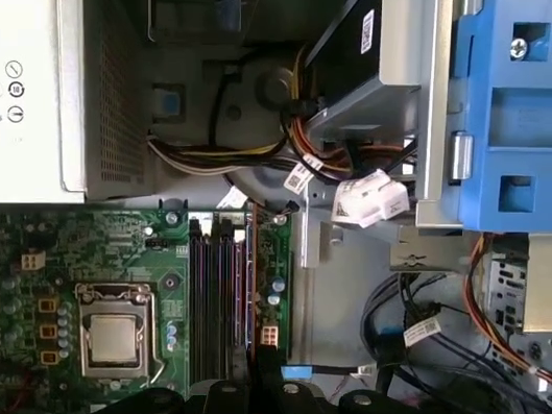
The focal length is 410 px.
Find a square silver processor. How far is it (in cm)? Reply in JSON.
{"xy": [112, 341], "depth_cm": 27.8}
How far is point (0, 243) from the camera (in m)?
0.276
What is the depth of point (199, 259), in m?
0.272
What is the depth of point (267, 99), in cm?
27.8
